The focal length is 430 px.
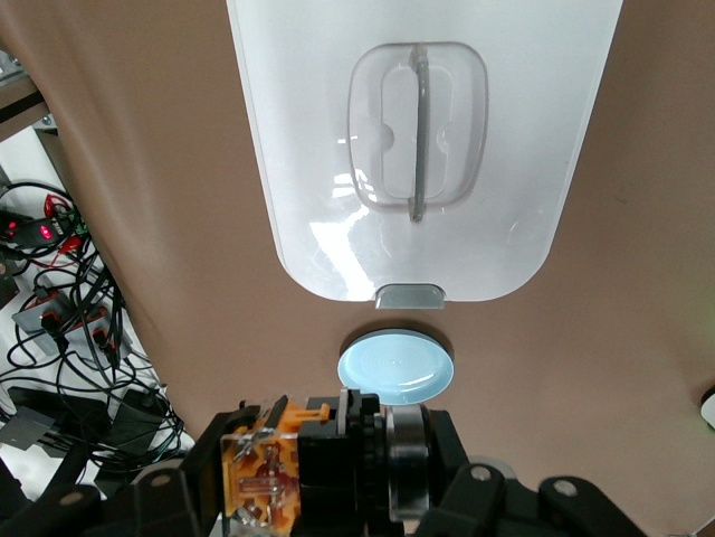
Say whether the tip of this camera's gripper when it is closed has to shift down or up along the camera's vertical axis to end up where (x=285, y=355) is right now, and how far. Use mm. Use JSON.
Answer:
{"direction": "down", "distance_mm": 80}

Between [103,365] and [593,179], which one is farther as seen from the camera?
[103,365]

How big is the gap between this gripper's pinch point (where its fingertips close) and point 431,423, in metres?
0.042

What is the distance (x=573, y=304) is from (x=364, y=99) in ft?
1.539

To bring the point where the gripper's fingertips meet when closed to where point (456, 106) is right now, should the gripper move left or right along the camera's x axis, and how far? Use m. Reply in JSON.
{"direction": "right", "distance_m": 0.077}

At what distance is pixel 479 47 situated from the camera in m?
0.273

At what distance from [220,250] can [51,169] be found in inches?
8.87

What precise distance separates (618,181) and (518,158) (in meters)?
0.249

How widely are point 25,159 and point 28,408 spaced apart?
22.59 inches

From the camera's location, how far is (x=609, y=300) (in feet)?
1.993

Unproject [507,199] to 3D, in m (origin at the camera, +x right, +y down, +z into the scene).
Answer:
(0.117, -0.056, 0.341)

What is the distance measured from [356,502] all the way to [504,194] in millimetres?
274

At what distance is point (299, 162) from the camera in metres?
0.328

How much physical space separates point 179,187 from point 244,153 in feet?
0.316

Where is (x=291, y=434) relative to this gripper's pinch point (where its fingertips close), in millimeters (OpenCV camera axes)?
(-10, -11, -36)

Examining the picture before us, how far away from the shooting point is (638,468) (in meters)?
0.900

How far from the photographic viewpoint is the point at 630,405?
0.764m

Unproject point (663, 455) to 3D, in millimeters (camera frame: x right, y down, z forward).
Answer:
(613, 375, 866)

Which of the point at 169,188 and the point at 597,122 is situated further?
the point at 169,188

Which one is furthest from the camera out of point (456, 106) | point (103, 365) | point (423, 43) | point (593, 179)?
point (103, 365)

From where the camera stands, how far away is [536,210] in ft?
1.138

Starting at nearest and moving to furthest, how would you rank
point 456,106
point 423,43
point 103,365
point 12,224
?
point 423,43 → point 456,106 → point 12,224 → point 103,365

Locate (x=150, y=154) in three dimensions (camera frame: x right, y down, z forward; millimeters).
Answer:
(-240, -132, 493)

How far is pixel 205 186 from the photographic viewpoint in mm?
517

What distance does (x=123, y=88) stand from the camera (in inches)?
17.58

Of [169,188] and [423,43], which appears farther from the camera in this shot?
[169,188]

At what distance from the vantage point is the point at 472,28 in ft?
0.874
